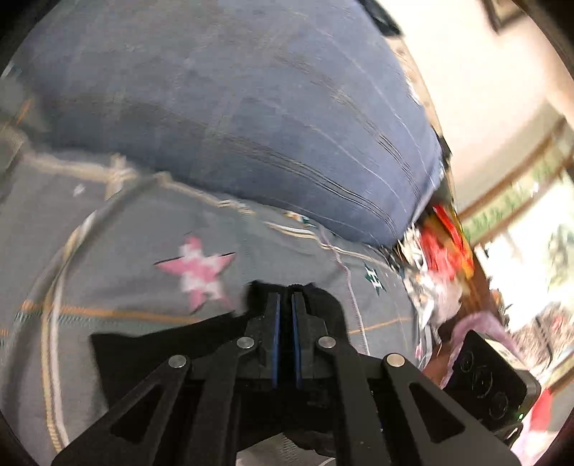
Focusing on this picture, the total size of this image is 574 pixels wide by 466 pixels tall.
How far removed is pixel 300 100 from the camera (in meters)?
0.30

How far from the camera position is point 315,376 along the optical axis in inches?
2.55

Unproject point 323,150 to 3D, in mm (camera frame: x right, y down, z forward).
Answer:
(71, -168, 386)

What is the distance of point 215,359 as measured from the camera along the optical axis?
7.1 cm

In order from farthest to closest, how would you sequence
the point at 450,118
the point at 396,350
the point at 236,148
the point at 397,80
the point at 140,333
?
the point at 450,118 → the point at 396,350 → the point at 397,80 → the point at 236,148 → the point at 140,333

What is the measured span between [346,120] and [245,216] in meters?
0.26

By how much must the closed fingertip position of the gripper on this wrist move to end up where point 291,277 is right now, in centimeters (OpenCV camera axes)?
(0.8, 2.0, 19.9)

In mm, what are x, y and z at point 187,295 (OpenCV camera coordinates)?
(-98, 55, 200)

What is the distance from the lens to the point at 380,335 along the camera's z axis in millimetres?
411

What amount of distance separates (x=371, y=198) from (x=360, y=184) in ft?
0.25

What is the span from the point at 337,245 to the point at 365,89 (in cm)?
36.3

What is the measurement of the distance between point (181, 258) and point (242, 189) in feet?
0.63

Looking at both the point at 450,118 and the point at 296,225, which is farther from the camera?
the point at 450,118

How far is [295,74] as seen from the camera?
0.873 feet

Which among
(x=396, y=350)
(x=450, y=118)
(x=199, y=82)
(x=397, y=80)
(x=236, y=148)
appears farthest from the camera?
(x=450, y=118)

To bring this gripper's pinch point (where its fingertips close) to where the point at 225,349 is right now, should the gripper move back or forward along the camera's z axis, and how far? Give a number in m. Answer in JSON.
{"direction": "back", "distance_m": 0.054}

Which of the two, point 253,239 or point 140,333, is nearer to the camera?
point 140,333

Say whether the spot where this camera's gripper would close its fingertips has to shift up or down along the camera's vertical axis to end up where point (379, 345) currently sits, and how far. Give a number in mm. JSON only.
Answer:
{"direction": "down", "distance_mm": 180}

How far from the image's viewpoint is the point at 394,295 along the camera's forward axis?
59.3cm

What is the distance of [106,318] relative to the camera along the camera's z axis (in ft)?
0.42

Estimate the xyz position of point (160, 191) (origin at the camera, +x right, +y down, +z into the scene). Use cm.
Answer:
(-16.5, -6.4, 25.2)

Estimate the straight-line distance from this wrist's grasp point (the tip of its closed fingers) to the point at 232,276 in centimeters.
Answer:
14.0

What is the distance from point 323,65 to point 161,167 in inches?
11.83

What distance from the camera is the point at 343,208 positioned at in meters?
0.53

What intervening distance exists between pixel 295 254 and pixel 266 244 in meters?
0.06

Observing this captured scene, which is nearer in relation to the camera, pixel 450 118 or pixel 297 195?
pixel 297 195

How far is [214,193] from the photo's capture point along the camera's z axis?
0.34 metres
